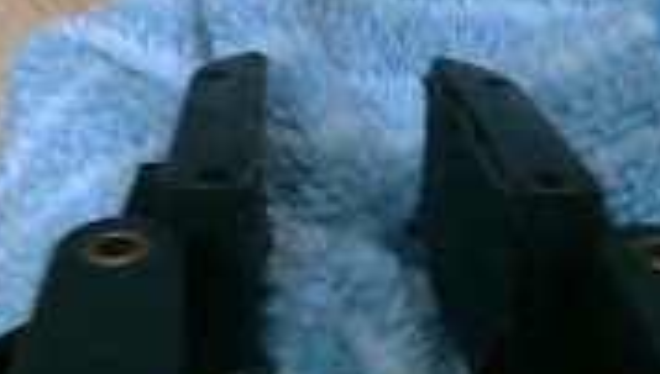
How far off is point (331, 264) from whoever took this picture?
0.093m
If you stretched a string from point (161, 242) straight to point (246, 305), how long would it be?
0.011m
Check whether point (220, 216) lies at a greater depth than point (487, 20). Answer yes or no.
No
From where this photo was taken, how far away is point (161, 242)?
0.070m
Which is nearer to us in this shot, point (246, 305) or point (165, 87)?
Point (246, 305)
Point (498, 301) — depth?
0.075m
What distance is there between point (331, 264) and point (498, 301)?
0.024m
